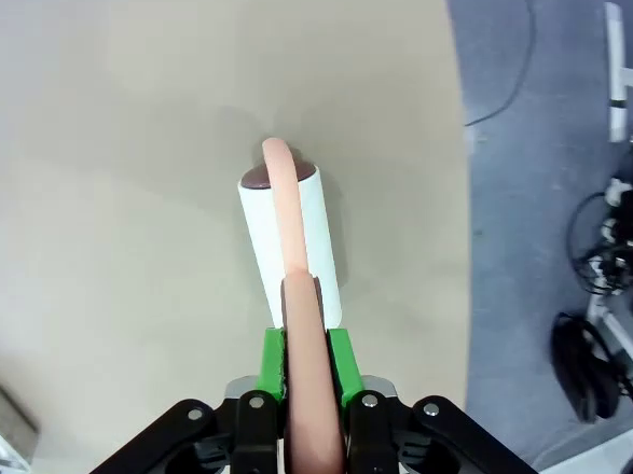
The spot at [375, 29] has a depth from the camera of 19.5 cm.
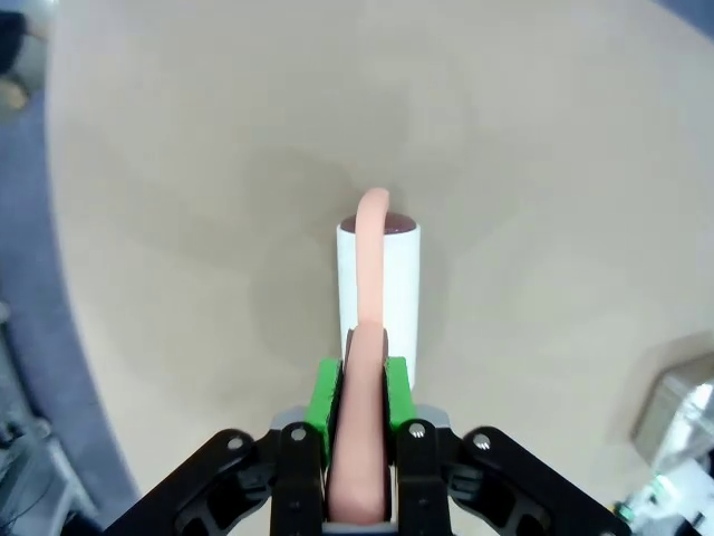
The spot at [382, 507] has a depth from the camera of 10.6 cm.
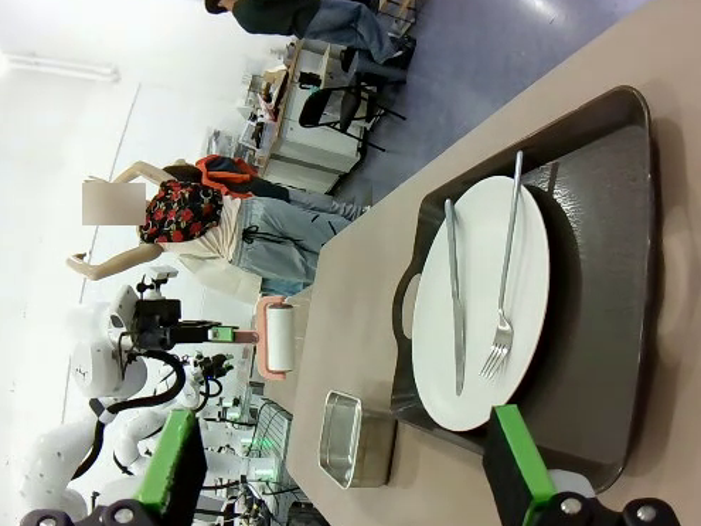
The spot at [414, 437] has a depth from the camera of 60.7 cm.
